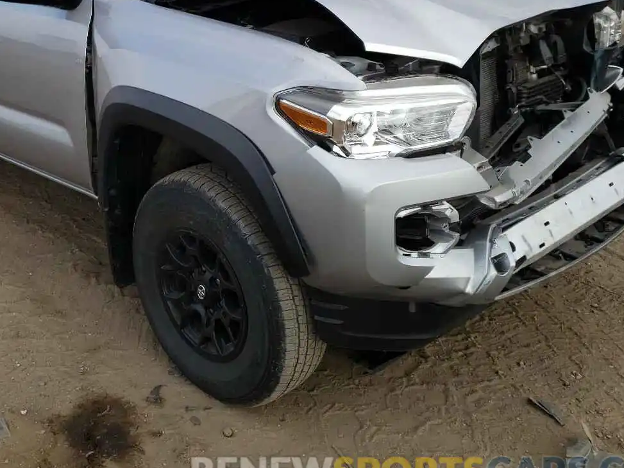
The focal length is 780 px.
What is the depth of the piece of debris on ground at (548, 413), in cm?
274.2
